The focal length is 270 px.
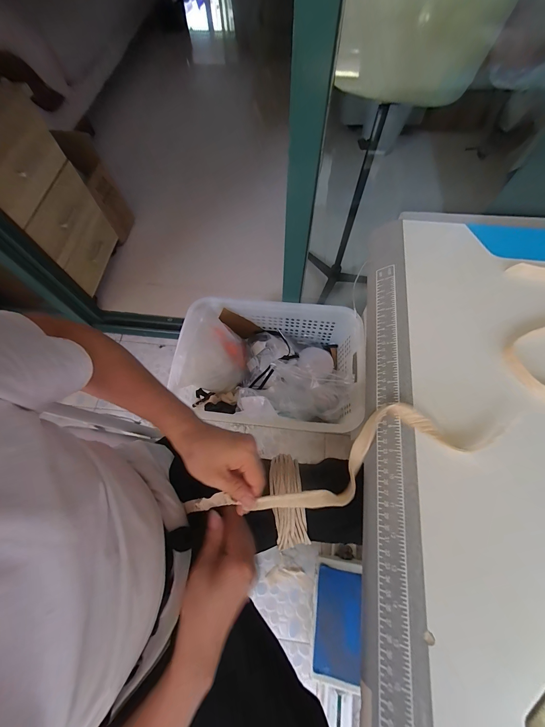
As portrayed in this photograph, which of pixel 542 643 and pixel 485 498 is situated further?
pixel 485 498

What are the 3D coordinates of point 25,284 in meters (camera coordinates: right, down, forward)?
(-0.917, -0.291, 0.999)

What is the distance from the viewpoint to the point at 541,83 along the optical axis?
1.40m

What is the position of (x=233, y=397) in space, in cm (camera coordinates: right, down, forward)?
(-13.5, 12.0, 94.0)

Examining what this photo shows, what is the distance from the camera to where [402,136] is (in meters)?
1.61

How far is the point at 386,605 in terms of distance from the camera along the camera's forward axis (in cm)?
23.3

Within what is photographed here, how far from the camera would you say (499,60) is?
4.538 ft

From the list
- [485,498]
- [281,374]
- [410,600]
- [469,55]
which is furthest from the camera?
[281,374]

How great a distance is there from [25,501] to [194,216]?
1.33m

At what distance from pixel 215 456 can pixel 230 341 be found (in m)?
0.64

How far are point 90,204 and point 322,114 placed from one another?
46.73 inches

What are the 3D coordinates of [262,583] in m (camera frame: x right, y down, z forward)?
(-0.030, 0.684, 0.841)

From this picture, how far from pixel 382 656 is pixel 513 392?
0.911 ft

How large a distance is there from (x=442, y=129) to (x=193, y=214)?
1576 mm

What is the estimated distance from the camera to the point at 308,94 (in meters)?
0.41

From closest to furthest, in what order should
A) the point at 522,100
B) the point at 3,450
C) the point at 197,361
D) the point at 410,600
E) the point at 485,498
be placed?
the point at 3,450, the point at 410,600, the point at 485,498, the point at 197,361, the point at 522,100

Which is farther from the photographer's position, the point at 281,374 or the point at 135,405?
the point at 281,374

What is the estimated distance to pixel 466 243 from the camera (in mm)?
371

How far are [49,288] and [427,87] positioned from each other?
1.29 m

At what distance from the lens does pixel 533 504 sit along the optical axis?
261 millimetres

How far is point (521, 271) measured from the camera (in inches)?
13.59

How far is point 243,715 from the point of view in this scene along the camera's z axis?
445 mm

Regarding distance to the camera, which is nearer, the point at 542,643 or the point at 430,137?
the point at 542,643
